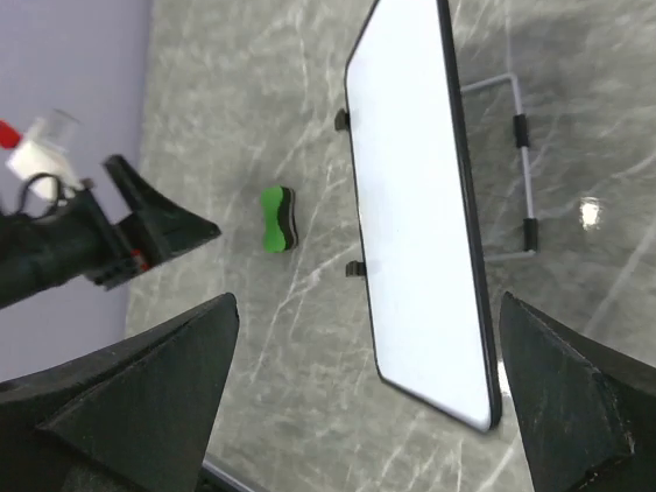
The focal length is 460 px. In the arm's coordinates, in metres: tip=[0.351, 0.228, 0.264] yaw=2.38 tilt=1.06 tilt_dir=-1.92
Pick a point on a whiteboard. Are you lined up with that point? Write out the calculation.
Whiteboard: pixel (431, 322)
Where the gripper would land if lowered straight down: (489, 295)
Gap right in the picture: about -0.054 m
Gap up in the picture: about -0.019 m
Picture right, in the arm's axes = (cos(yaw), sin(yaw)) = (cos(2.38), sin(2.38)) = (-0.724, 0.690)
Picture up, in the arm's axes = (-sin(yaw), cos(yaw)) = (-0.690, -0.724)
Move = gap right * picture right + gap up * picture up = -0.054 * (-0.724, 0.690) + (-0.019) * (-0.690, -0.724) = (0.052, -0.024) m
Target = tip + move = (0.351, 0.228) + (0.052, -0.024) = (0.403, 0.204) m
Length of the move = sqrt(0.052^2 + (-0.024)^2) = 0.057 m
Lined up (within 0.02 m)? 0.057 >= 0.02, so no
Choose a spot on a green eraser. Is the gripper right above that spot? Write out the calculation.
Green eraser: pixel (277, 199)
Where the gripper would land if lowered straight down: (489, 295)
Gap right in the picture: about -0.296 m
Gap up in the picture: about 0.092 m
Picture right, in the arm's axes = (cos(yaw), sin(yaw)) = (cos(2.38), sin(2.38)) = (-0.724, 0.690)
Picture up, in the arm's axes = (-sin(yaw), cos(yaw)) = (-0.690, -0.724)
Move = gap right * picture right + gap up * picture up = -0.296 * (-0.724, 0.690) + 0.092 * (-0.690, -0.724) = (0.151, -0.271) m
Target = tip + move = (0.351, 0.228) + (0.151, -0.271) = (0.502, -0.043) m
Length of the move = sqrt(0.151^2 + (-0.271)^2) = 0.310 m
Lined up (within 0.02 m)? 0.310 >= 0.02, so no
